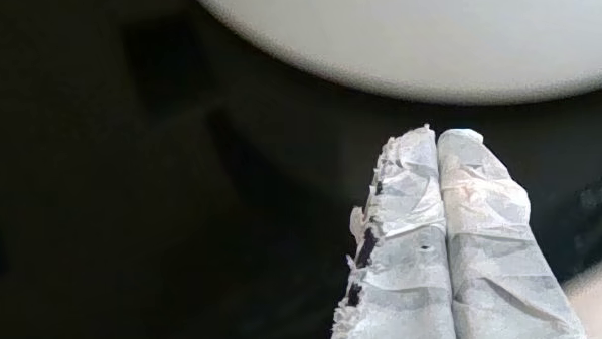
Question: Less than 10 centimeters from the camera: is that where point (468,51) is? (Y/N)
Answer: N.

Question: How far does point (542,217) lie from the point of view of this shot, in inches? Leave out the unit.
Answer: 9.9

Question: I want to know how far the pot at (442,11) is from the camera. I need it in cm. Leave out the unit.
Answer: 23.3

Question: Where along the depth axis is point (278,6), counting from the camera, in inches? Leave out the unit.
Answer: 10.4

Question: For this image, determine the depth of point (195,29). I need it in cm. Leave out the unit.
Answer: 32.1

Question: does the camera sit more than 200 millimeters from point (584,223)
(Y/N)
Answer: Y.

